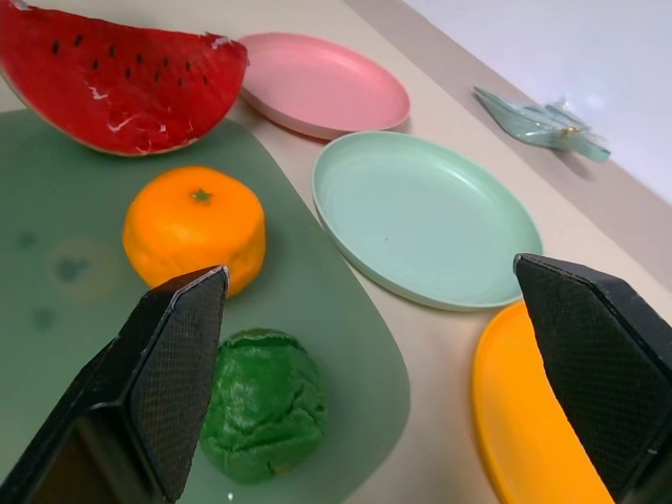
Query: Estimate the camera's range to the spot at pixel column 383, row 149. No need to be exact. Say it as you would aloud.
Result: Sixteen inches
Query: How far from the camera would you say the spot at pixel column 379, row 145 is? No need to be exact. Say it as you would aloud.
Result: Sixteen inches
Query: Tell me the distance from the viewpoint to the spot at pixel column 117, row 114. No need to be exact. Say it as you would aloud.
Result: Eleven inches
Query: What is the Euclidean distance between the spot at pixel column 525, row 154 and the spot at pixel column 637, row 433? No need to be exact. Say it as you would aloud.
Result: Twenty inches
Query: Calculate the distance from the spot at pixel column 106, row 27 to the spot at pixel column 439, row 333. No need to be exact. Say it as you would aloud.
Result: Eleven inches
Query: I need to know if the spot at pixel column 637, row 433 is closer than 1.1 inches to the camera.
Result: No
